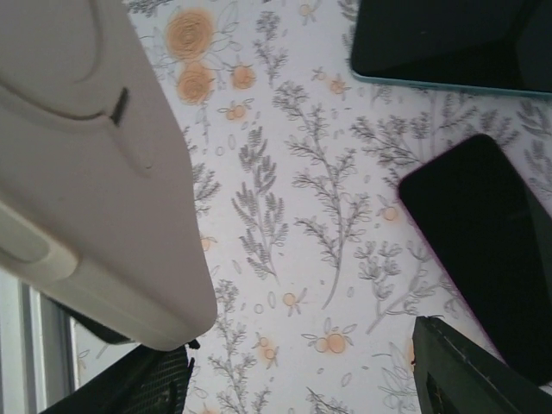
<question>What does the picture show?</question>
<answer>A wrist or gripper camera view of two dark-screened devices and a large white plastic object on a surface with a botanical pattern.</answer>
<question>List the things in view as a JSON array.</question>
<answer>["dark-screened device with pale blue edge", "dark-screened phone with pinkish edge", "large white plastic object", "botanical-patterned surface", "black gripper fingers"]</answer>
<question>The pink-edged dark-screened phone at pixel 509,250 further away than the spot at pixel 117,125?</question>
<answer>yes</answer>
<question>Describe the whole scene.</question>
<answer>A light surface printed with grey leafy sprigs and orange flowers and bees fills most of the view. Two dark-screened devices lie on the right, one with a pale blue edge and one with a pinkish edge, while a large white plastic object covers the upper left. Black gripper fingers show at the bottom edge.</answer>
